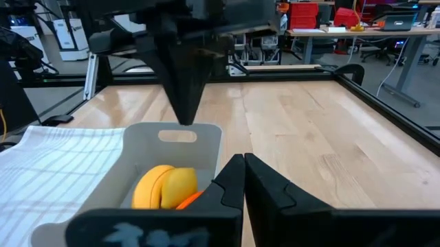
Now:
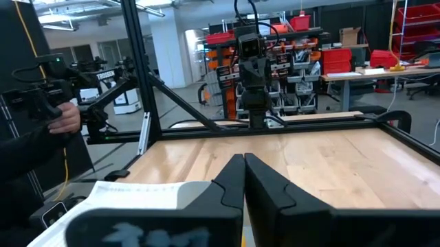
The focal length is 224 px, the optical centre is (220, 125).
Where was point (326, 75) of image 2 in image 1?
[292, 30]
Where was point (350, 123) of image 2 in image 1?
[309, 75]
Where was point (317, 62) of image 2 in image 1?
[284, 15]
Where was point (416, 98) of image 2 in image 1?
[368, 61]
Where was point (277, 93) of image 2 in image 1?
[242, 46]
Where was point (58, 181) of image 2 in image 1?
out of view
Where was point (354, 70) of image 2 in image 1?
[318, 27]
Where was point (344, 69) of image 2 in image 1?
[309, 25]
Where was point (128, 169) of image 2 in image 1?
[72, 115]
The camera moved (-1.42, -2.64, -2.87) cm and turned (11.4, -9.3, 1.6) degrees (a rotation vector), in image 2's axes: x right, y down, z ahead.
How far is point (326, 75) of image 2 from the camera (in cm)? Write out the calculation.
In image 1: (292, 30)
Lens distortion: small
Corrected for the turn = (292, 30) rotated by (-11.4, 9.3, -1.6) degrees = (326, 72)
Parallax in y = 72 - 75 = -3 px, too small to triangulate
Estimated depth ≈ 222.7 cm
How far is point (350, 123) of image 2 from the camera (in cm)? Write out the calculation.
In image 1: (309, 75)
Lens distortion: small
Corrected for the turn = (309, 75) rotated by (-11.4, 9.3, -1.6) degrees = (350, 115)
Parallax in y = 115 - 123 = -8 px, too small to triangulate
Estimated depth ≈ 68.5 cm
